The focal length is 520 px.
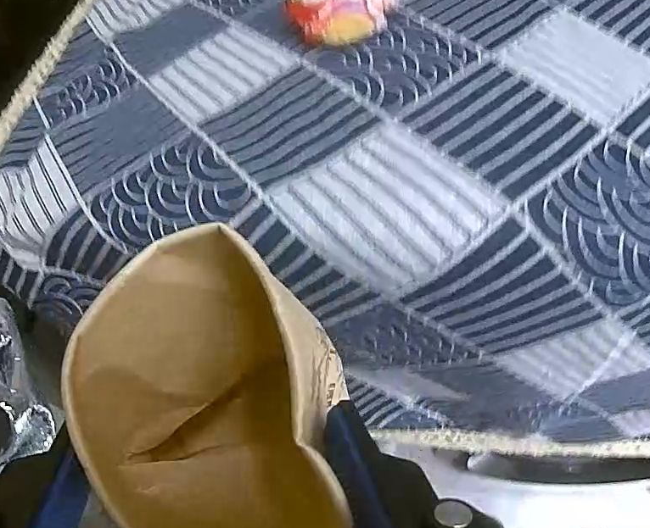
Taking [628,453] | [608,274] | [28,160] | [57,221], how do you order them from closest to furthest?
1. [608,274]
2. [57,221]
3. [28,160]
4. [628,453]

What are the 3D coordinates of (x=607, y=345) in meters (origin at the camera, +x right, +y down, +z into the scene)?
(0.145, 0.038, 0.234)

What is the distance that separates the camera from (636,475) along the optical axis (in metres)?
0.562

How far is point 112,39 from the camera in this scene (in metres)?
0.349

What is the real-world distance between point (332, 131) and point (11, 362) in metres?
0.177

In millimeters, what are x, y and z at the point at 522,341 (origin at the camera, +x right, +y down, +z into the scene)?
(100, 37, 247)

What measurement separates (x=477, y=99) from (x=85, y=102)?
0.243 metres

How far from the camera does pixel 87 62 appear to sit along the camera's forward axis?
34.8 centimetres

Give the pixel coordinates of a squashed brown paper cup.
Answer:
[215, 421]

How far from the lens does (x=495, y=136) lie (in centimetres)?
22.7

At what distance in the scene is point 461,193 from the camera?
0.214 meters

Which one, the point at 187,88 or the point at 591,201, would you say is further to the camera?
the point at 187,88

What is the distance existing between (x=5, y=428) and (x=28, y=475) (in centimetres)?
7.9

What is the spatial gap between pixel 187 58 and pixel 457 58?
170 mm

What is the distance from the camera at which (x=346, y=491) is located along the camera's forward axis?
9.2 cm

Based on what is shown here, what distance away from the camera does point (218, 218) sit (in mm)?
235

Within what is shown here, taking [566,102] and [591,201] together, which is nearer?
[591,201]

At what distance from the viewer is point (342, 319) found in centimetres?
26.9
